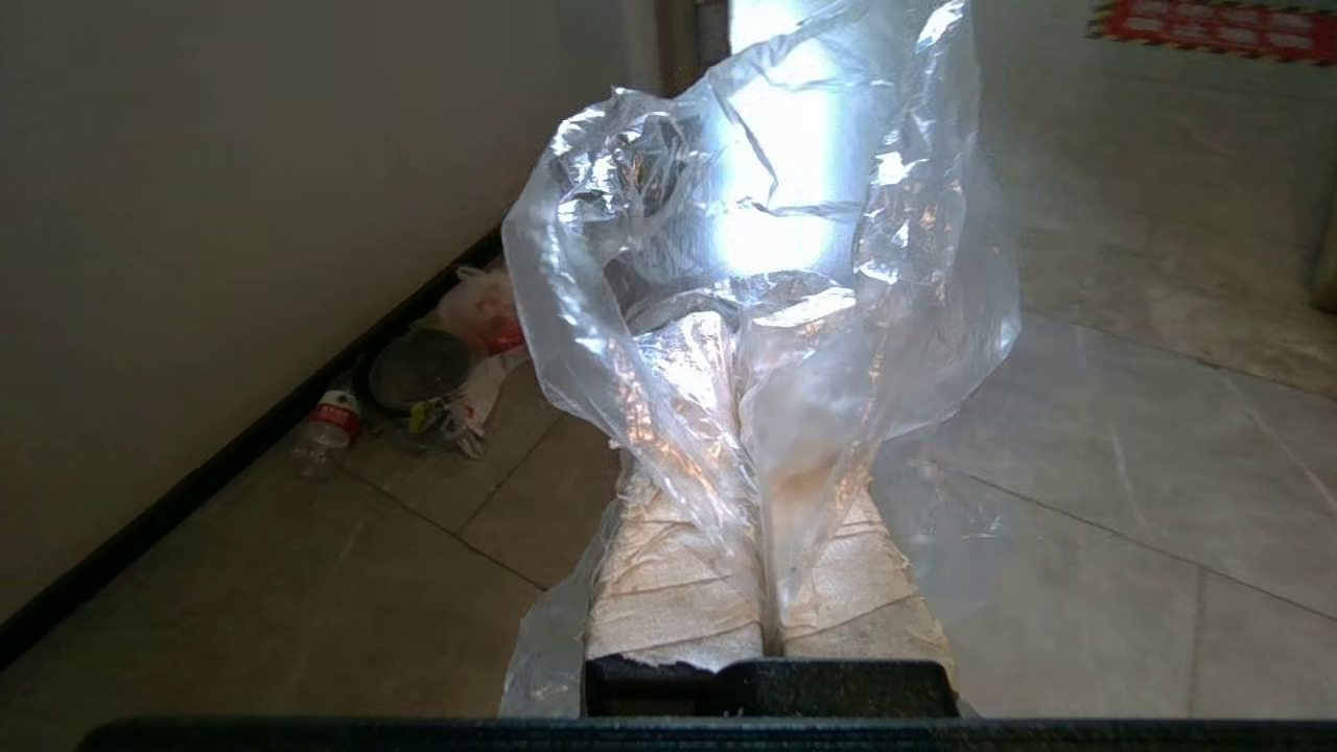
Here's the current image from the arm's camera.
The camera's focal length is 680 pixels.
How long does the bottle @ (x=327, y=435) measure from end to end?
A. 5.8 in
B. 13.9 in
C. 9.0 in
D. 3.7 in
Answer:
A
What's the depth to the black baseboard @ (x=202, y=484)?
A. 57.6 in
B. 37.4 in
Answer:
B
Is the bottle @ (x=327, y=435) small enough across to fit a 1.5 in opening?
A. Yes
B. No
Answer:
B
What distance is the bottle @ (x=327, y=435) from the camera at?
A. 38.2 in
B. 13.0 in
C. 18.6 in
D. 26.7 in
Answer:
A
